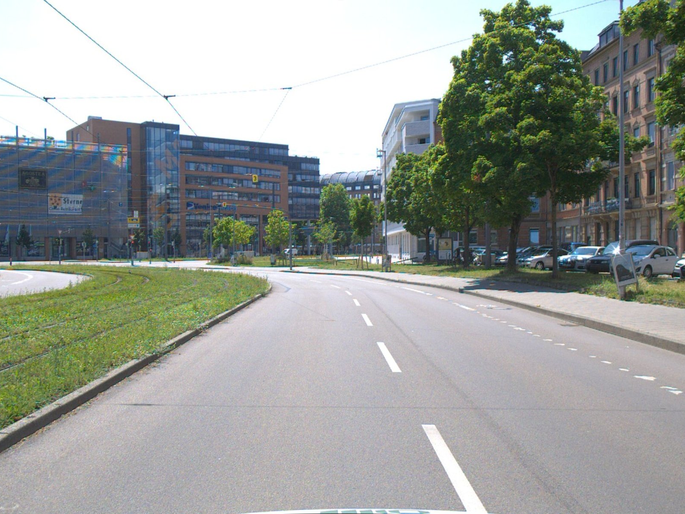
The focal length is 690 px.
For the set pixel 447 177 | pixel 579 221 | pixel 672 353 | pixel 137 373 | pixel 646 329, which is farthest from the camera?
pixel 579 221

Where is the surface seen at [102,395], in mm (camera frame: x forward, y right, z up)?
(7401, -2572, -1416)

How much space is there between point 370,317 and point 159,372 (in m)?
9.10

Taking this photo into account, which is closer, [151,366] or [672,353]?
[151,366]

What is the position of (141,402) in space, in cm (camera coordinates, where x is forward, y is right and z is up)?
(716, -209, -144)

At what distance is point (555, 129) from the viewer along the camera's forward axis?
29.5 m

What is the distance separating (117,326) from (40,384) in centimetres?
650

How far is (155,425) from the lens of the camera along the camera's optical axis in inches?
246

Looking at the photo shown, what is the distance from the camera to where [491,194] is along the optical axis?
3447cm

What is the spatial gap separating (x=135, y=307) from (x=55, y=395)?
38.2 ft

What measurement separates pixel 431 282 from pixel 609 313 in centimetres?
2026

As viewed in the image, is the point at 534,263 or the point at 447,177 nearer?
the point at 447,177

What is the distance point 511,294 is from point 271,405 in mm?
20007

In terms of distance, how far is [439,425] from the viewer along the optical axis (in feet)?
21.3

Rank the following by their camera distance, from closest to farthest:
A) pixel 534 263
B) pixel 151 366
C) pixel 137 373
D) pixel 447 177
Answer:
pixel 137 373, pixel 151 366, pixel 447 177, pixel 534 263

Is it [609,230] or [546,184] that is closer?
[546,184]

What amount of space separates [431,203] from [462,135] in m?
19.6

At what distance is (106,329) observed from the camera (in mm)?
13076

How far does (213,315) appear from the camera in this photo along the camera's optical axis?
14869 millimetres

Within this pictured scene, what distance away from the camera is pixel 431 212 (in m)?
50.8

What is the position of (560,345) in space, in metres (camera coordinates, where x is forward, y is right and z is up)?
(12.35, 3.88, -1.50)

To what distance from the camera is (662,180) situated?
52592mm

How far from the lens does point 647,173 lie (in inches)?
2171
